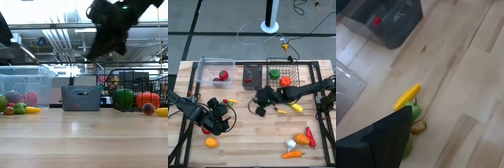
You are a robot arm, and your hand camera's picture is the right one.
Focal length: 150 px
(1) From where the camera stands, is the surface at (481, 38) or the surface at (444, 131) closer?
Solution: the surface at (444, 131)
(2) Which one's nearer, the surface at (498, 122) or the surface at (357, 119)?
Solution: the surface at (498, 122)
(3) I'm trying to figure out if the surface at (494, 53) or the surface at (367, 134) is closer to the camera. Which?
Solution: the surface at (367, 134)
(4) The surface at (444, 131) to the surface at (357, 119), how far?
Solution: 17 cm
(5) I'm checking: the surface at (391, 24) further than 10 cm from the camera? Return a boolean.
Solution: true
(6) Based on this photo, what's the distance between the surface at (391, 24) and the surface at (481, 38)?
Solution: 18 cm
